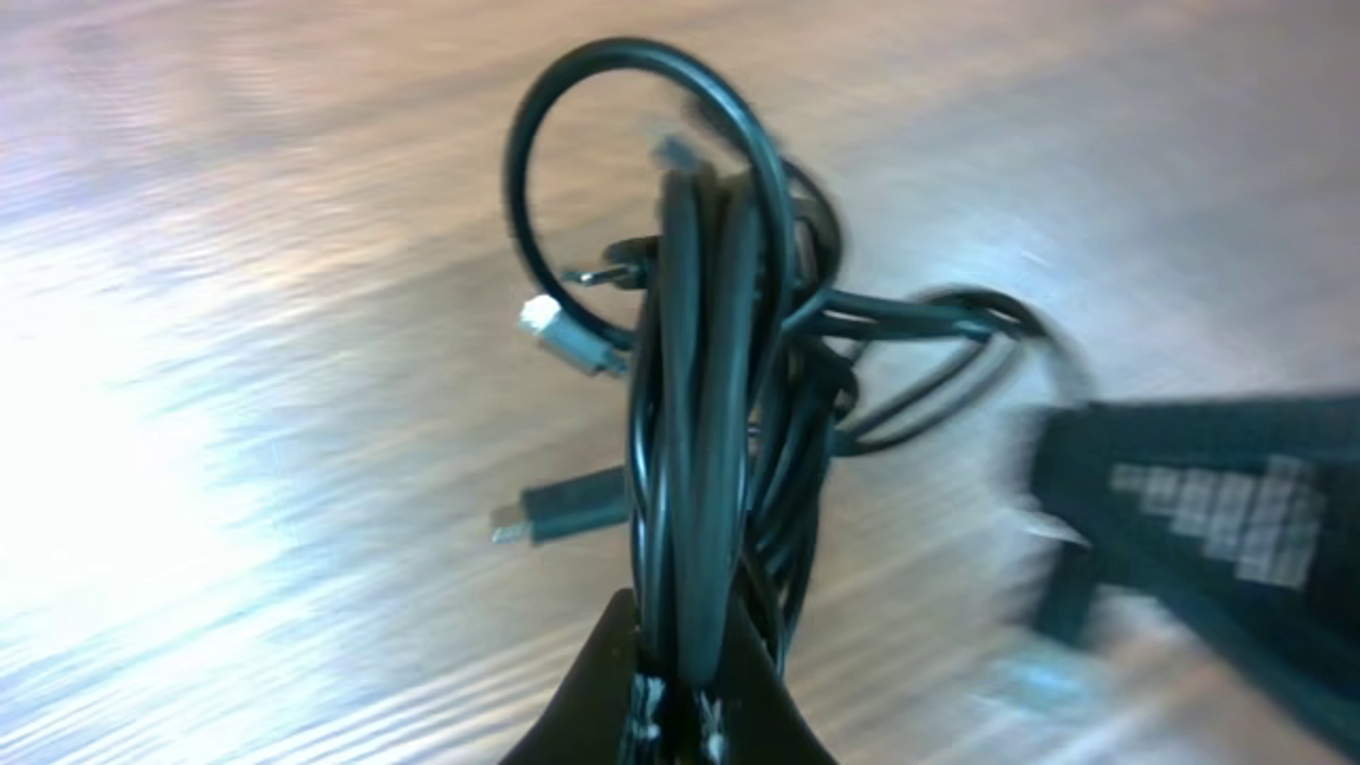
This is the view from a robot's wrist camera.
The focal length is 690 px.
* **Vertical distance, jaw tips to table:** 13.5 cm
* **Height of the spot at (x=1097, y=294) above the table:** 0.0 cm
